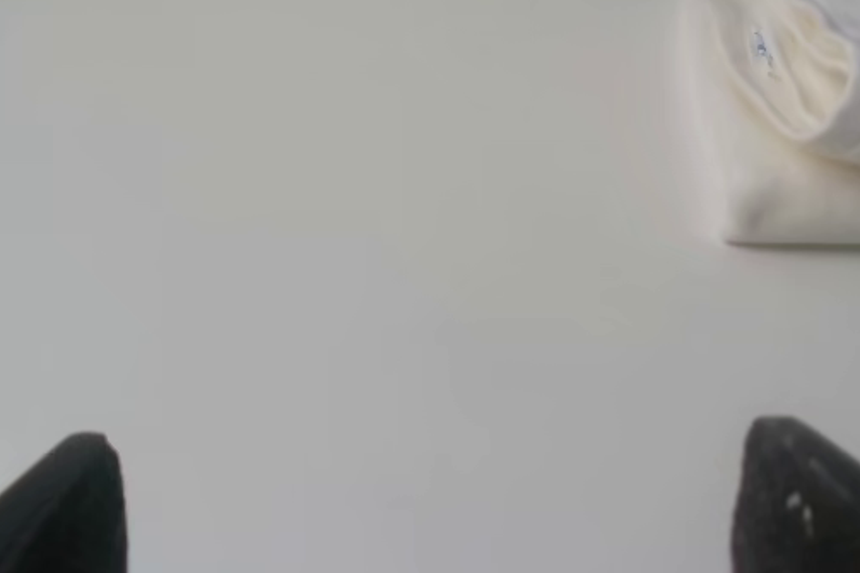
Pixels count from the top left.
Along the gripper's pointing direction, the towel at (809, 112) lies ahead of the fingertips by 322 mm.
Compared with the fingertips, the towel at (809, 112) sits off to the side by 177 mm to the right.
